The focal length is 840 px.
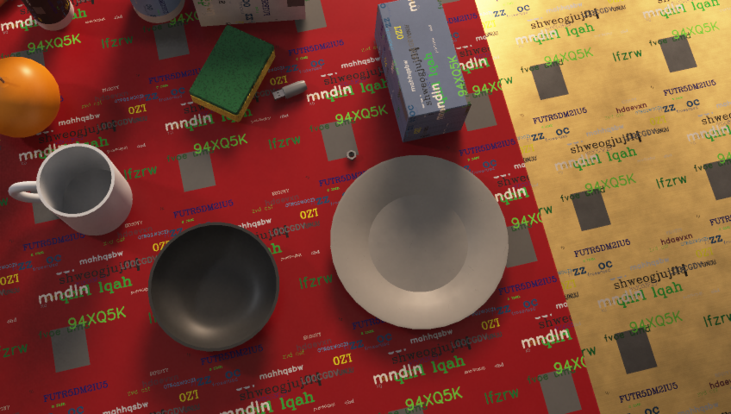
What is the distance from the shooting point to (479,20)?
0.952 metres

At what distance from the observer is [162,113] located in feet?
2.974

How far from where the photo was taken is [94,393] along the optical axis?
825mm

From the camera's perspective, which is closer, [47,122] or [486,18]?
[47,122]

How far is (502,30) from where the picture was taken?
1647 millimetres

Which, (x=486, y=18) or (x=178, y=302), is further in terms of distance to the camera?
(x=486, y=18)

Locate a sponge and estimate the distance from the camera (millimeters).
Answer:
[233, 73], 893 millimeters

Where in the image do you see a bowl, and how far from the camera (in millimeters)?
[213,286], 854 millimeters

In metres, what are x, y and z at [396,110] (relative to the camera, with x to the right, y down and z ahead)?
(0.033, -0.104, 0.905)

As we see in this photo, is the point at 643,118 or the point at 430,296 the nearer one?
the point at 430,296

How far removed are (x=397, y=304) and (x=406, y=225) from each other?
86mm

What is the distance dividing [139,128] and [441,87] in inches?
12.90

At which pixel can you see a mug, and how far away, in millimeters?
(79, 189), 876 millimeters

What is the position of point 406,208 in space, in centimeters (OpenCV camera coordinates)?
(4.3, 0.1, 88.4)

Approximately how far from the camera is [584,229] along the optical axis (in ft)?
5.065

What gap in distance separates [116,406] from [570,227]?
96.6 centimetres

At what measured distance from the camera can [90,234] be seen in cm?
86.1

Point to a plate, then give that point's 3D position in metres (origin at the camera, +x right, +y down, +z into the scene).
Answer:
(419,241), at (0.056, 0.037, 0.875)

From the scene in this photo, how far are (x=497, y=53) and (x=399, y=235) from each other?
2.809ft

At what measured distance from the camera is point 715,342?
1496 millimetres

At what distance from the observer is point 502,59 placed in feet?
5.350
